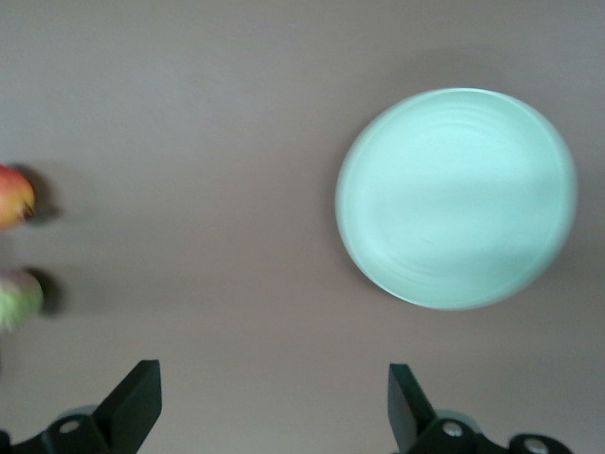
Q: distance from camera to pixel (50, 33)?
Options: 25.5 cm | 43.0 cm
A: 43.0 cm
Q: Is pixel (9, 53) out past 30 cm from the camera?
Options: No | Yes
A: Yes
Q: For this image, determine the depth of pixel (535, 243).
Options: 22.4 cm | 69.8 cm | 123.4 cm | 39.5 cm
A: 39.5 cm
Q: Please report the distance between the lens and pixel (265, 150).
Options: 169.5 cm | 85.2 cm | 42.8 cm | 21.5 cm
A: 42.8 cm
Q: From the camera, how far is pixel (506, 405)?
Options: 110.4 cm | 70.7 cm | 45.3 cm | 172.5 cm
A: 45.3 cm
